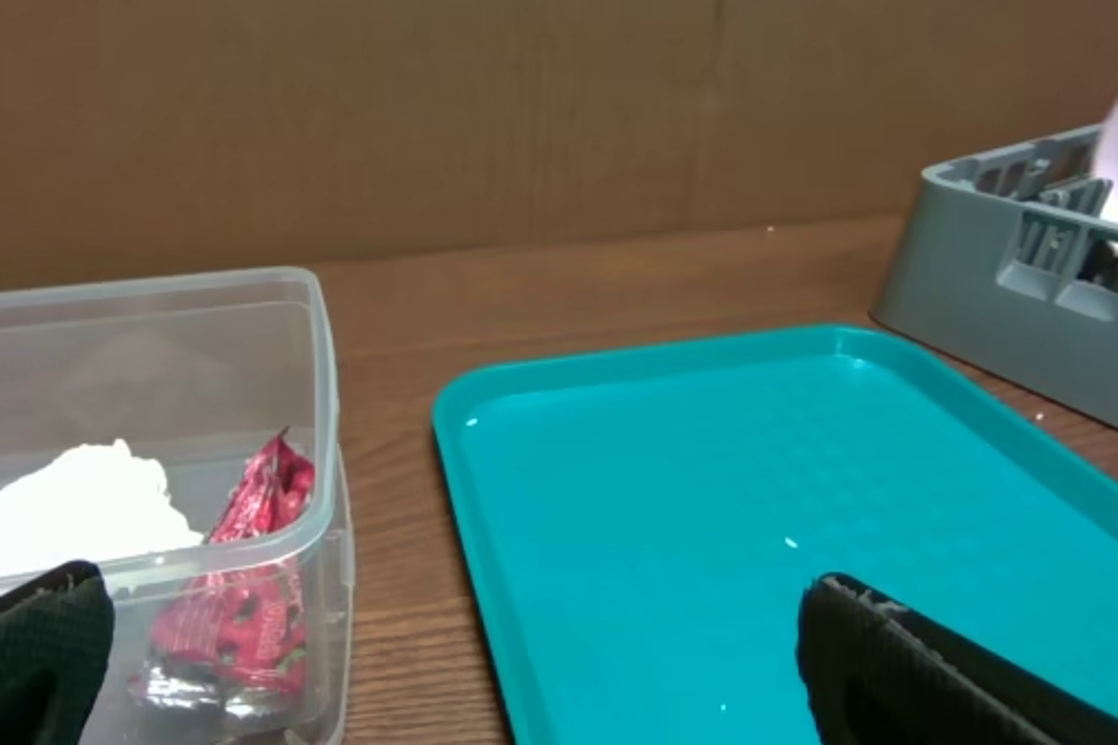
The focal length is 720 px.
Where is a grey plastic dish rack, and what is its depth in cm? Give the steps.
Position in the image: (1012, 291)
Edge pixels: (1008, 377), (1095, 178)
Apparent span = √((1095 − 1008)² + (377 − 178)²) = 217 px
Real span ≈ 13.5 cm
Distance from the camera = focal length × real span ÷ apparent span = 720 × 13.5 ÷ 217 = 44.8 cm
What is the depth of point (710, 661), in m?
0.270
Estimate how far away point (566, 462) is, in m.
0.372
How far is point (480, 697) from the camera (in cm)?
26.2
